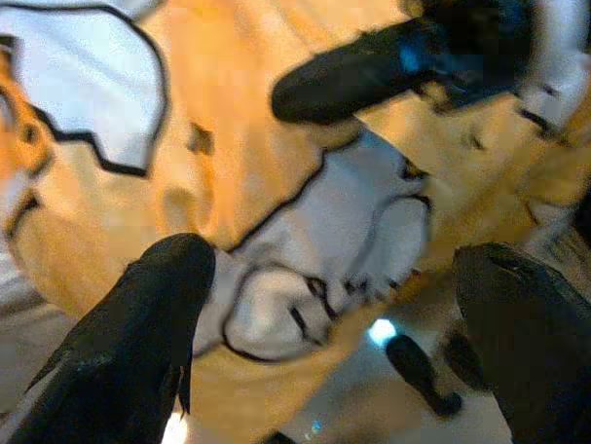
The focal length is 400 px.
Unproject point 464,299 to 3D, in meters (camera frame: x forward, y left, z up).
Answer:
(0.096, -0.041, -0.019)

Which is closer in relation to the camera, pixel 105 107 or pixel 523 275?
pixel 523 275

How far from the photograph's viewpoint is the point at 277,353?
0.331 metres

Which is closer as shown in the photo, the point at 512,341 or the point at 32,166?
the point at 512,341

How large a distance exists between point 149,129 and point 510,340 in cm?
23.6

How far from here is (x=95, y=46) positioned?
245 millimetres

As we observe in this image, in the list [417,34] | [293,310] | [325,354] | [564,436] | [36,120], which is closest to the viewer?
[564,436]

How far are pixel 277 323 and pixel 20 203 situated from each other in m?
0.194

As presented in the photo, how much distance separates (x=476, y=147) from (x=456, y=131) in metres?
0.033

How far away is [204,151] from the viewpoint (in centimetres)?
25.5

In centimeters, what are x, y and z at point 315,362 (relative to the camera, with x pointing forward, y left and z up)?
(35.8, -1.9, -12.9)

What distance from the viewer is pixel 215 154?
0.253 metres

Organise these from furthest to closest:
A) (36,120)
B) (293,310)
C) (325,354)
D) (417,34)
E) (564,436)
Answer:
(325,354) → (293,310) → (36,120) → (417,34) → (564,436)

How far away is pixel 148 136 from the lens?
251 mm

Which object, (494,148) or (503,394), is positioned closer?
(503,394)

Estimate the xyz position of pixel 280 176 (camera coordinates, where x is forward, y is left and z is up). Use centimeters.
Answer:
(23.8, 0.9, 2.7)

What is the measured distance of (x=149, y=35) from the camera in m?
0.265

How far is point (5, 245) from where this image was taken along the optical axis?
10.78 inches

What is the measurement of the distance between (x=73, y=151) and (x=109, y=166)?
0.022 metres

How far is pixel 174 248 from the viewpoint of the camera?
89 millimetres

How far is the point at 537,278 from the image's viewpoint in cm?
7.5

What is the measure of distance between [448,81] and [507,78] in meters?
0.021

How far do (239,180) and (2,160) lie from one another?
0.494 feet
